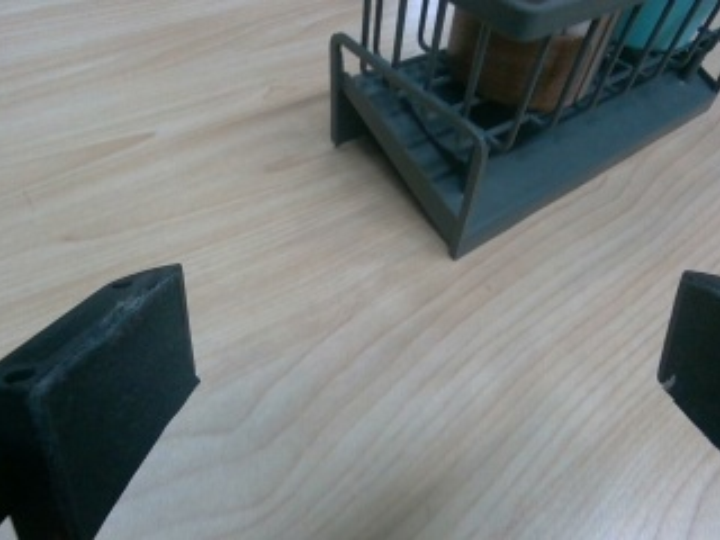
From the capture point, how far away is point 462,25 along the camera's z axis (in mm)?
197

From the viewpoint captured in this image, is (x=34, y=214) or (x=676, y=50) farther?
(x=676, y=50)

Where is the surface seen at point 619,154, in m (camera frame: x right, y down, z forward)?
(0.137, -0.061, 0.251)

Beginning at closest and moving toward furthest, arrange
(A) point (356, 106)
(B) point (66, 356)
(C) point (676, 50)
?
(B) point (66, 356)
(A) point (356, 106)
(C) point (676, 50)

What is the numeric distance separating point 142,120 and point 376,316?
0.550ft

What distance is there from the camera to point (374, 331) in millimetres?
185

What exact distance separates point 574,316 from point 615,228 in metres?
0.06

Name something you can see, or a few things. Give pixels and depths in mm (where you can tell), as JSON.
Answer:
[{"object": "basket", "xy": [489, 169]}, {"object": "brownish cup", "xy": [516, 59], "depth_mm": 185}, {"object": "teal cup", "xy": [678, 16]}]

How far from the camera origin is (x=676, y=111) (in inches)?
10.82

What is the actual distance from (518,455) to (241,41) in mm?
291

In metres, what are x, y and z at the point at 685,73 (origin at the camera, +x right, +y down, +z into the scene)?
(0.197, -0.119, 0.286)

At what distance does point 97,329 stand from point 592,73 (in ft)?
0.69

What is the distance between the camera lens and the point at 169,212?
0.22m

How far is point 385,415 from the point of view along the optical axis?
6.47 inches

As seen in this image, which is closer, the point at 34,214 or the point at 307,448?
the point at 307,448

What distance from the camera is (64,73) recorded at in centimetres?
28.1

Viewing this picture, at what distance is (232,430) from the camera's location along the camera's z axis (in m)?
0.16

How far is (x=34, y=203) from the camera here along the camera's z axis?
0.709 ft
